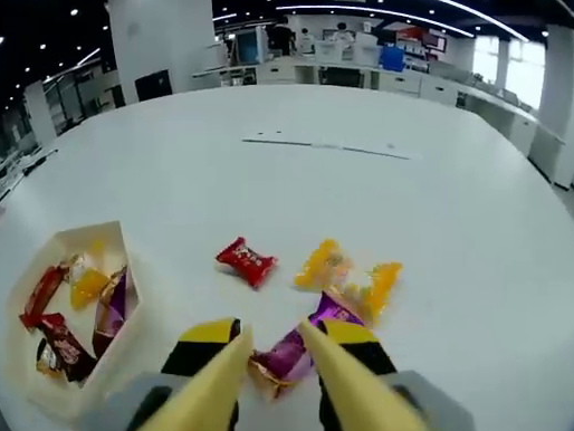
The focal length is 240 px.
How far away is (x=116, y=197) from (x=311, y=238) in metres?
0.288

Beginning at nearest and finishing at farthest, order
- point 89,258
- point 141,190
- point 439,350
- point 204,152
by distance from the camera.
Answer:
point 439,350 < point 89,258 < point 141,190 < point 204,152

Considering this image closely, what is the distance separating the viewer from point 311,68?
7.594 ft

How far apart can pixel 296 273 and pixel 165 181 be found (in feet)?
0.776

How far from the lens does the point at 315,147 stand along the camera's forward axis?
1.166 ft

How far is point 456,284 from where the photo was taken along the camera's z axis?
0.525ft

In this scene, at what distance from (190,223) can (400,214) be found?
223 mm

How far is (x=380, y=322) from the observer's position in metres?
0.146

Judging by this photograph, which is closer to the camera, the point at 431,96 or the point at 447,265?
the point at 447,265

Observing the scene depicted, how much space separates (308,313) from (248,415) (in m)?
0.084

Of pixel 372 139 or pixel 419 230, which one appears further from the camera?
pixel 372 139

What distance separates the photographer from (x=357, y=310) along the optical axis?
0.147 metres

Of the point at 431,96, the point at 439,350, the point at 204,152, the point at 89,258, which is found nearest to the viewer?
the point at 439,350

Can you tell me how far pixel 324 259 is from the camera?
178 mm

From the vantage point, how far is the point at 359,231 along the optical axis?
0.216 meters

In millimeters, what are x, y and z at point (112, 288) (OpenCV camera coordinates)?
(-135, 57, 138)

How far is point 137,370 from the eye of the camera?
0.376 ft

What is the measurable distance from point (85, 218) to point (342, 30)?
5.858 metres

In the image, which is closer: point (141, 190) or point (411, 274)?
point (411, 274)

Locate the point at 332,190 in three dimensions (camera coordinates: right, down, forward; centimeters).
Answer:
(5.2, -2.9, 26.7)

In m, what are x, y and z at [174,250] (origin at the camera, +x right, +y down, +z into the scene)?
(-0.107, 0.034, 0.204)

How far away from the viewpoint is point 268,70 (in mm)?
1883

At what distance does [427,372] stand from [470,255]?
13.2cm
